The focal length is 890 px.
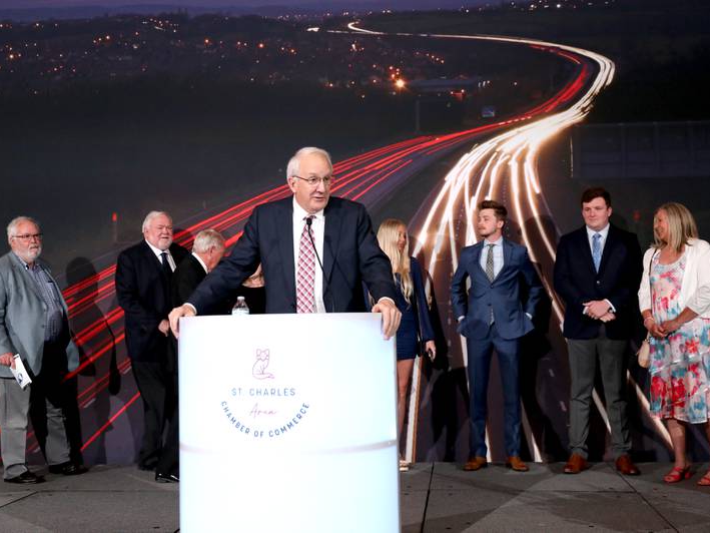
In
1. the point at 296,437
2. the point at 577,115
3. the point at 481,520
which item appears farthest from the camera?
the point at 577,115

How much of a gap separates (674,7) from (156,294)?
15.0ft

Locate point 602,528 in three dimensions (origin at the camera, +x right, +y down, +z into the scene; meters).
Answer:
(1.22, 1.29, 4.37)

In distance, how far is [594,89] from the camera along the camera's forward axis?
22.9 ft

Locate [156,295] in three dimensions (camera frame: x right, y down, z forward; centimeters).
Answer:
(-143, 21, 641)

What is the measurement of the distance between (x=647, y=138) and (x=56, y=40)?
195 inches

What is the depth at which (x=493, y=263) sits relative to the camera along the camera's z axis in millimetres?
6178

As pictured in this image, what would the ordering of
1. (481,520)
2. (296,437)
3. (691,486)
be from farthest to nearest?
(691,486) → (481,520) → (296,437)

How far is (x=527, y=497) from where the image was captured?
17.1 ft

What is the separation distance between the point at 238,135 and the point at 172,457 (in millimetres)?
2778

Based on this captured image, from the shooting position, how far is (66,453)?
21.0 feet

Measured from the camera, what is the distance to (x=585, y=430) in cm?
600

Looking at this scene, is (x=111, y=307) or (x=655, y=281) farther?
(x=111, y=307)

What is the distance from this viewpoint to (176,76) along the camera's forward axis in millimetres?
7493

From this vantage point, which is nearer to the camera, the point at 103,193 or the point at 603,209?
the point at 603,209

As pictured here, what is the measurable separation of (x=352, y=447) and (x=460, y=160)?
4576 mm

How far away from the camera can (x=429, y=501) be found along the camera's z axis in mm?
5164

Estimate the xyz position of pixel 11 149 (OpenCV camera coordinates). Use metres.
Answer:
(-2.89, -0.98, 7.50)

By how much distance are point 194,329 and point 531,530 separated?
2.27 meters

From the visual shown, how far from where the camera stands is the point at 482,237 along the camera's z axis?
22.5 ft

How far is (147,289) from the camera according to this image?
6395mm

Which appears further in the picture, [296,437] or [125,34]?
[125,34]

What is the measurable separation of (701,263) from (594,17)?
249cm
